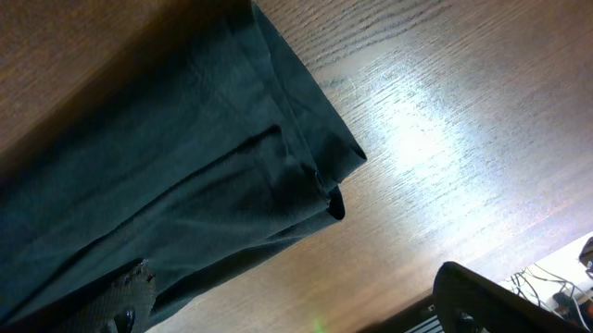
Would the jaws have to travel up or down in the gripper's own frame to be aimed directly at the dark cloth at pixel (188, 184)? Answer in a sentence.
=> Shift down.
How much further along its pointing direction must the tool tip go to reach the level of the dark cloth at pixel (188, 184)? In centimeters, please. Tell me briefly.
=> 10.3 cm in the pointing direction.
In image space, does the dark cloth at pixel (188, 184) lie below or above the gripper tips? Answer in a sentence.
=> The dark cloth at pixel (188, 184) appears above the gripper tips in the photo.
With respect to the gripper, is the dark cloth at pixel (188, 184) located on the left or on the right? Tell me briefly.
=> Confirmed: left.
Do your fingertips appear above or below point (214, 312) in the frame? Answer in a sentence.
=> In the frame, the fingertips are above point (214, 312).
